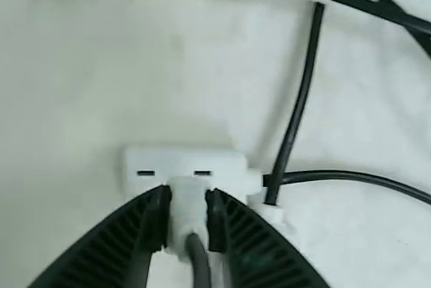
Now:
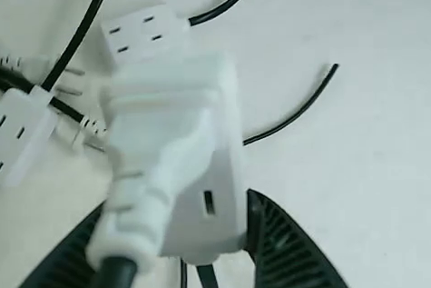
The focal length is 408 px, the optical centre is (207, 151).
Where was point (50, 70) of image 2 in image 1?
out of view
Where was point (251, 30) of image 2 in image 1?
out of view
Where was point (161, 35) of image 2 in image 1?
out of view
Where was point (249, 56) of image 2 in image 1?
out of view
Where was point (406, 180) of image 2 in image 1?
out of view
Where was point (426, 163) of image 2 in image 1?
out of view
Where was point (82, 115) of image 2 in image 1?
out of view
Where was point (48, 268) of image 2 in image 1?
on the gripper
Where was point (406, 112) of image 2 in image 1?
out of view
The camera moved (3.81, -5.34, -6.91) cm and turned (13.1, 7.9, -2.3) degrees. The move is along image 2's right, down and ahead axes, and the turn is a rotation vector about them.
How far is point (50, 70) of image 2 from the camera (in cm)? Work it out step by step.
Match in image 1: out of view, so can't triangulate
Depth by eye ≈ 24.5 cm
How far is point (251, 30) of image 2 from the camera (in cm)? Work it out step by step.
Match in image 1: out of view, so can't triangulate
Depth by eye ≈ 27.8 cm
